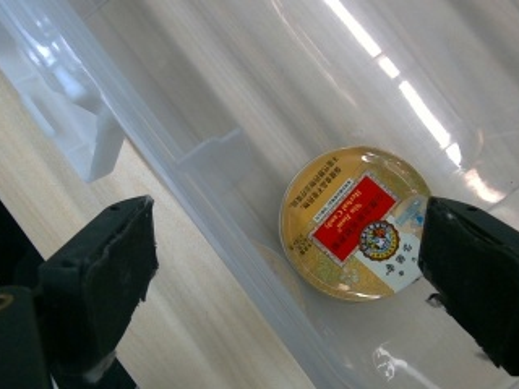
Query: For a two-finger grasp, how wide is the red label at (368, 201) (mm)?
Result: 14 mm.
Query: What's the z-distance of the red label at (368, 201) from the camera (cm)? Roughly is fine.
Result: 15 cm.
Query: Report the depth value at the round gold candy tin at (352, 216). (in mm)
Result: 155 mm.
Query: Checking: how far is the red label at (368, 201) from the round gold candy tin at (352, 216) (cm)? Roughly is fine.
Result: 1 cm.
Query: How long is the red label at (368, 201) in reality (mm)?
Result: 36 mm.
